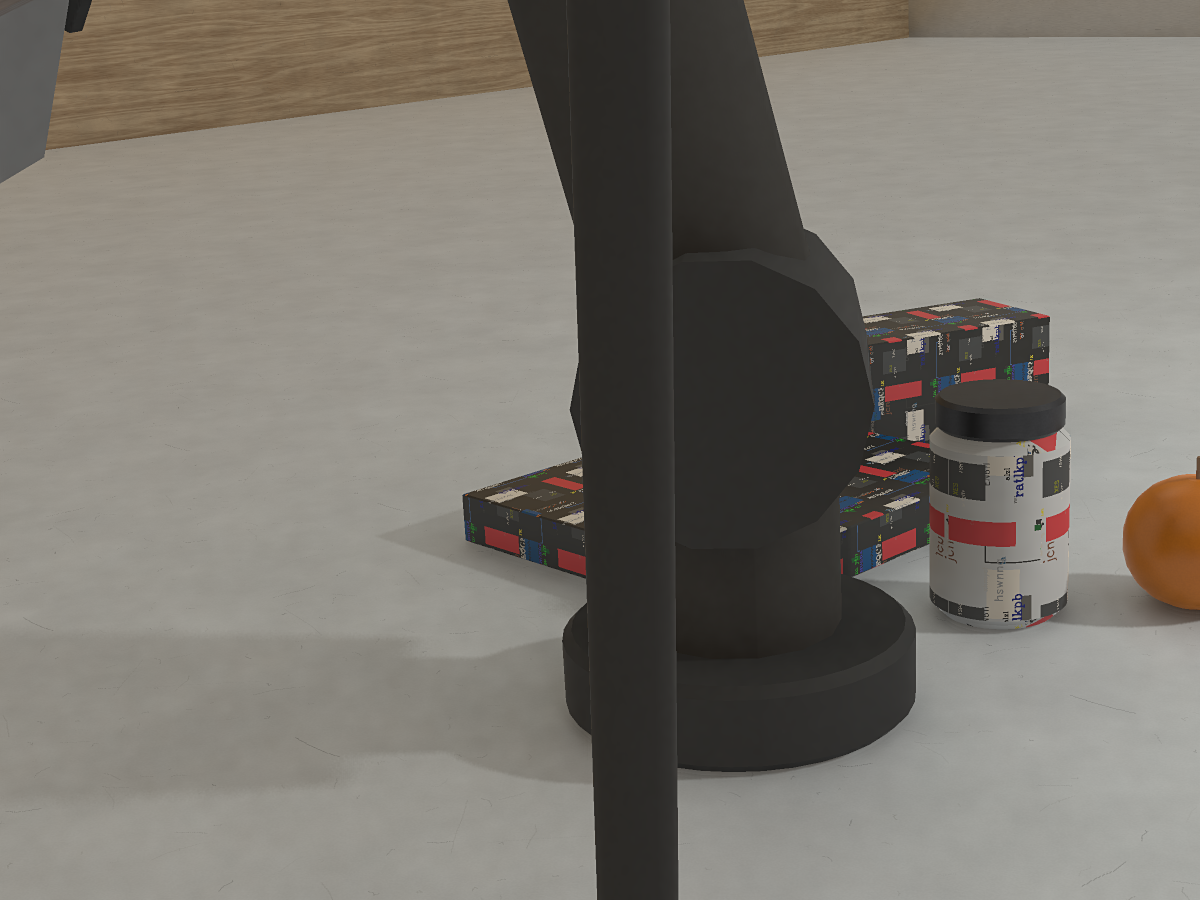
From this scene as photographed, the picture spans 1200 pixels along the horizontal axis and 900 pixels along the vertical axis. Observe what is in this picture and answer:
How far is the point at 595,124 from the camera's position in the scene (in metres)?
0.204

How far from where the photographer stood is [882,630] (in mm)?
709

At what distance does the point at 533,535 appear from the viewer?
90.9 centimetres

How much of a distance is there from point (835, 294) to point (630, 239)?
463mm

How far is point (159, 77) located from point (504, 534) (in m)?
2.595

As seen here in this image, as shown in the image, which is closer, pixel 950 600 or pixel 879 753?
pixel 879 753

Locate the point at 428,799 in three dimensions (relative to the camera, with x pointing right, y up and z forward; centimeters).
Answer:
(-6.4, -13.0, 66.6)

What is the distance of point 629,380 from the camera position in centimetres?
21.7

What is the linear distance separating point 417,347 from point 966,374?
52.0cm

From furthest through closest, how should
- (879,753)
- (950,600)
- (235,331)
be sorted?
(235,331)
(950,600)
(879,753)

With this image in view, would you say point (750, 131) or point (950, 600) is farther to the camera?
point (950, 600)

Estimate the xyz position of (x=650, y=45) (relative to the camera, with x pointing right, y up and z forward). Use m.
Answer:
(0.006, 0.046, 0.201)

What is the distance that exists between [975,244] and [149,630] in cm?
110.1

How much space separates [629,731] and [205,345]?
4.215 ft

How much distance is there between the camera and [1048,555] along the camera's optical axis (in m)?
0.784

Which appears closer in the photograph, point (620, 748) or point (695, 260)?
point (620, 748)

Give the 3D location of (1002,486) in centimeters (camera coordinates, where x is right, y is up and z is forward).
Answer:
(17.4, -1.6, 77.1)

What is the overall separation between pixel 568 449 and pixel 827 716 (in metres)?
0.468

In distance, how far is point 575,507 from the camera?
2.993 feet

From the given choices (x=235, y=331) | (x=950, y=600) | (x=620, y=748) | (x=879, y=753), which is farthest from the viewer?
(x=235, y=331)

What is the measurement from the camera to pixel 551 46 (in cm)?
64.3

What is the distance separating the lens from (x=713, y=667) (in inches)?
26.87

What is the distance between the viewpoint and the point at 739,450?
64.7cm
